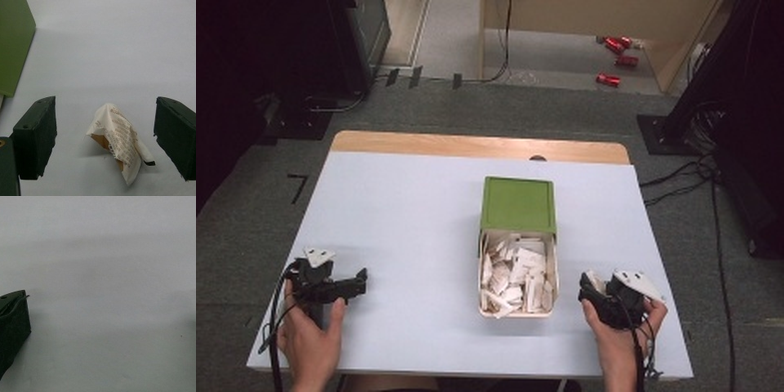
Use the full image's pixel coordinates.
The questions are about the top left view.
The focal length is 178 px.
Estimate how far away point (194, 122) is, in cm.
7.2
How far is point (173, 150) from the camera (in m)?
0.08
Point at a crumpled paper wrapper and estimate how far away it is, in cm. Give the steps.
Location: (120, 143)
Edge pixels: (109, 150), (134, 130)
Size in pixels = sqrt((134 - 109)^2 + (150 - 130)^2) = 32 px
Physical size ≈ 2.3 cm
Distance from the camera = focal length * physical size / size in pixels = 178 * 2.3 / 32 = 12.8 cm
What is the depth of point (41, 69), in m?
0.20
